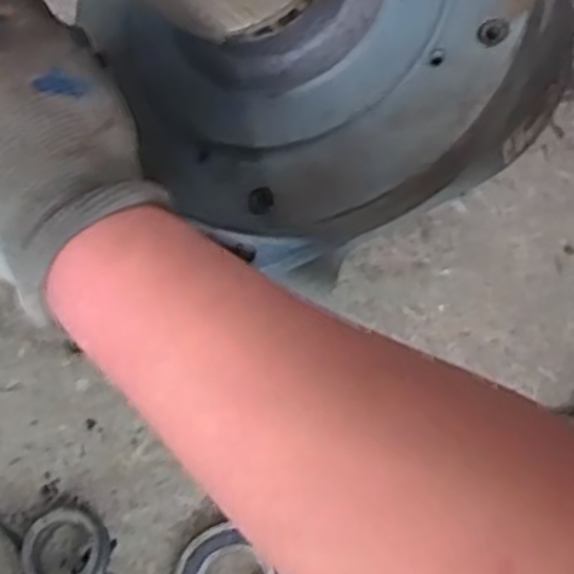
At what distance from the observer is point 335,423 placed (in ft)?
0.756

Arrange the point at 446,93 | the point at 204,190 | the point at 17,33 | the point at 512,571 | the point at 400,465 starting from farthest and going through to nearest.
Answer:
the point at 204,190 > the point at 446,93 > the point at 17,33 > the point at 400,465 > the point at 512,571

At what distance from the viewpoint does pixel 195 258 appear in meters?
0.268

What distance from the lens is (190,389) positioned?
0.250 meters

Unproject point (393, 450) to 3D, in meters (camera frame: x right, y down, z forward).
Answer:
(0.029, 0.044, 0.223)

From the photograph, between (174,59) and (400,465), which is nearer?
(400,465)

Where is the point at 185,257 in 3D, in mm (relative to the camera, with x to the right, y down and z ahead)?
(-33, -10, 268)

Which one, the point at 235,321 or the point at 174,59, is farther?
the point at 174,59

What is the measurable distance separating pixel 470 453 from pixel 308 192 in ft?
0.537

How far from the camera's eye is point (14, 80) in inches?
10.94

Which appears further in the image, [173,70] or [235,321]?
[173,70]

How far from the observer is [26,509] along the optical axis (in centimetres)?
48.0

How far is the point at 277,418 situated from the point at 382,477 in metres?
0.035

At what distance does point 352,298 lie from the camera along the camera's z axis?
0.517 m

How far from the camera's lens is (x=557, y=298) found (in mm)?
526

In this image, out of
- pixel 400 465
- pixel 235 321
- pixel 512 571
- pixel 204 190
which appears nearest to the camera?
pixel 512 571

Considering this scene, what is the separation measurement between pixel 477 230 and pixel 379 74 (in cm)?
21.8

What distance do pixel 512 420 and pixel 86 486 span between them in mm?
319

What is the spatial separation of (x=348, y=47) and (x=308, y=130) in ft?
0.126

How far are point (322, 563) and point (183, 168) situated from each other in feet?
0.680

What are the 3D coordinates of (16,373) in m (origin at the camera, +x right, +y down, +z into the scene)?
(-0.164, 0.052, 0.502)

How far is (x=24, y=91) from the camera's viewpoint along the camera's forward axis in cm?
27.8

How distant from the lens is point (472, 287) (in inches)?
20.73
